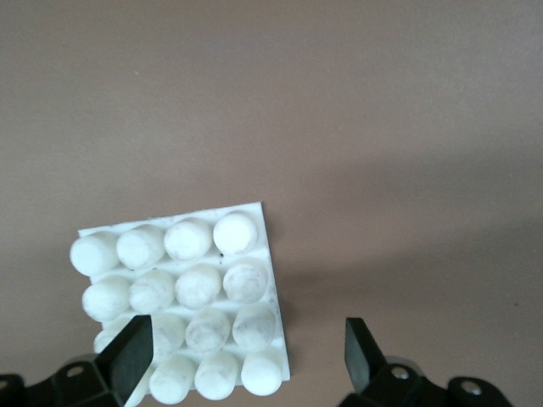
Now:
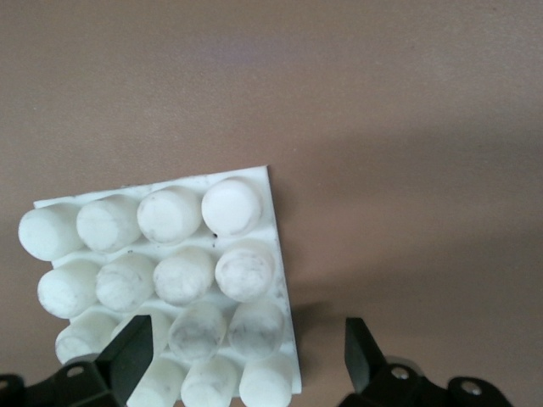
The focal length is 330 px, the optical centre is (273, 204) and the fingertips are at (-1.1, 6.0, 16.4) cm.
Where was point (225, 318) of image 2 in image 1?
[230, 319]
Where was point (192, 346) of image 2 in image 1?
[204, 341]
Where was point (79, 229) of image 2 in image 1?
[119, 251]
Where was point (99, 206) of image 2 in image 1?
[135, 234]
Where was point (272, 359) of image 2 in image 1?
[267, 350]
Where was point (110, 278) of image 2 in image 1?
[142, 289]
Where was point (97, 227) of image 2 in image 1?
[133, 250]
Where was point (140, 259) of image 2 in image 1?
[163, 274]
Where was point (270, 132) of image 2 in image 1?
[263, 177]
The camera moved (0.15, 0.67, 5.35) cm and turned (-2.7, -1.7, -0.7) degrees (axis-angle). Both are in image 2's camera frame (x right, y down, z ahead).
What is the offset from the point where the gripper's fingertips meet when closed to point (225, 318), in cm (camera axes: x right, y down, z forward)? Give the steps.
In image 1: (230, 319)
Lens distortion: small
Without the rotation = (230, 319) rotated by (2.7, 1.7, 0.7) degrees = (239, 301)
Parallax in y = 301 - 318 = -17 px
Pixels from centre = 301 - 204 = 97 px
Depth = (focal length · move down - pixels from centre · move ahead) / parallax = (330 · 0.67 - 97 · 5.35) / (-17) = (221.1 - 518.95) / (-17) = -297.85 / (-17) = 17.5 cm
Right of the camera = (x - centre x) · depth / focal length = (225 - 273) · 17.5 / 330 = -2.5 cm
Down from the camera = (y - centre y) · depth / focal length = (318 - 204) · 17.5 / 330 = 6.0 cm
From the fingertips = (right, down, depth) - fingertips = (-2.5, 6.0, 17.5) - (-1.1, 6.0, 16.4) = (-1.4, 0.0, 1.1) cm
Between the fingers? maybe
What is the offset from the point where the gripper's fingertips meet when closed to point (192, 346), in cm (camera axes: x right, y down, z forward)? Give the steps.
In image 1: (204, 341)
Lens distortion: small
Without the rotation = (204, 341) rotated by (2.7, 1.7, 0.7) degrees = (214, 322)
Parallax in y = 322 - 346 = -24 px
Pixels from centre = 322 - 204 = 118 px
Depth = (focal length · move down - pixels from centre · move ahead) / parallax = (330 · 0.67 - 118 · 5.35) / (-24) = (221.1 - 631.3) / (-24) = -410.2 / (-24) = 17.1 cm
Right of the camera = (x - centre x) · depth / focal length = (192 - 273) · 17.1 / 330 = -4.2 cm
Down from the camera = (y - centre y) · depth / focal length = (346 - 204) · 17.1 / 330 = 7.4 cm
From the fingertips = (right, down, depth) - fingertips = (-4.2, 7.4, 17.1) - (-1.1, 6.0, 16.4) = (-3.1, 1.4, 0.7) cm
Between the fingers? maybe
